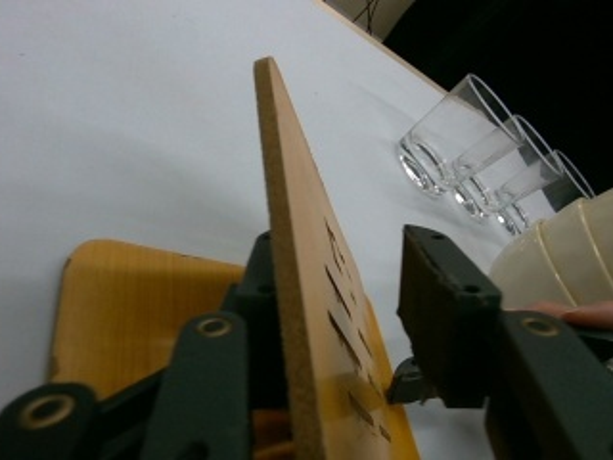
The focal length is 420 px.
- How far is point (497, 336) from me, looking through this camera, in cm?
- About 7.2 centimeters
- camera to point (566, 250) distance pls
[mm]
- About 263 millimeters
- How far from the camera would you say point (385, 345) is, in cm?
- About 22.1 centimeters
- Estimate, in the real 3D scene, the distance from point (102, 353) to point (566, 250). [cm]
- About 26.9 centimeters
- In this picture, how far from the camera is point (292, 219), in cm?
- About 6.8 centimeters
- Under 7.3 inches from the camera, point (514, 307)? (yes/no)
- No
